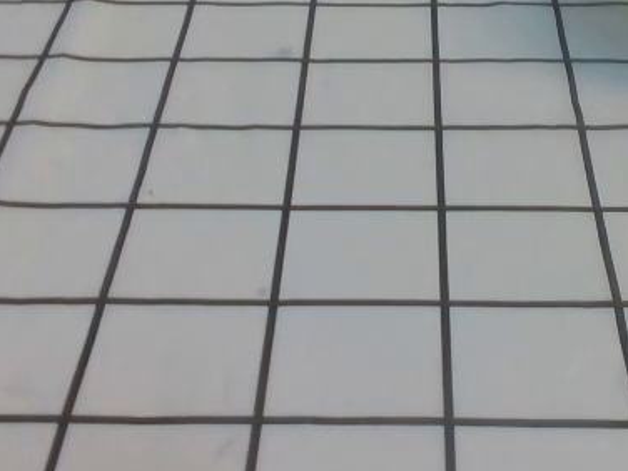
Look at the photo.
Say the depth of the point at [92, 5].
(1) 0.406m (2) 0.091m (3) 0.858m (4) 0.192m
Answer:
1
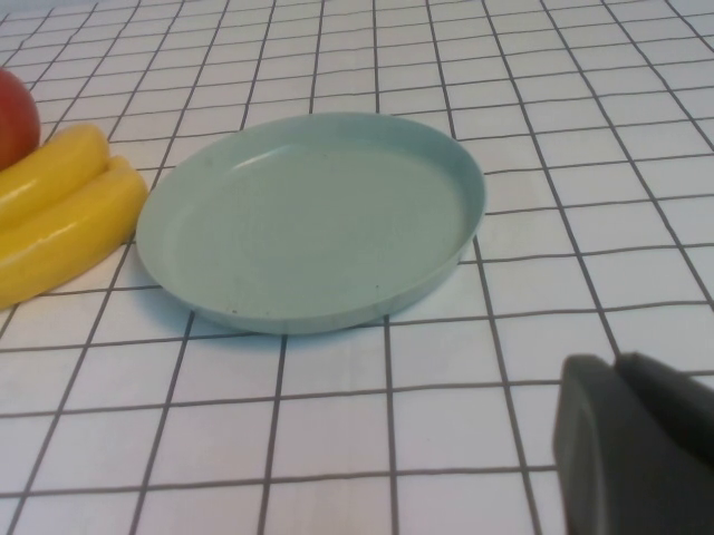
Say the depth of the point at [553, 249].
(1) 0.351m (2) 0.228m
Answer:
1
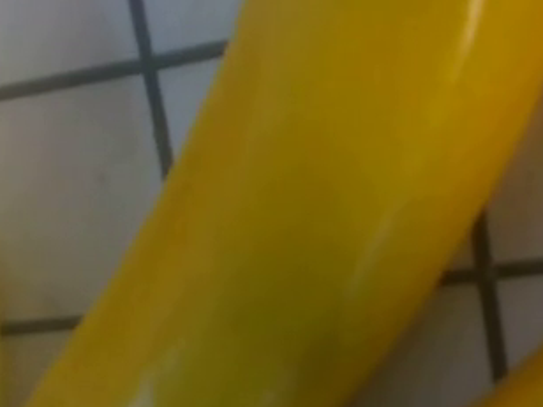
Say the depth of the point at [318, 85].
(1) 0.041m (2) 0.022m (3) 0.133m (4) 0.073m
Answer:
3
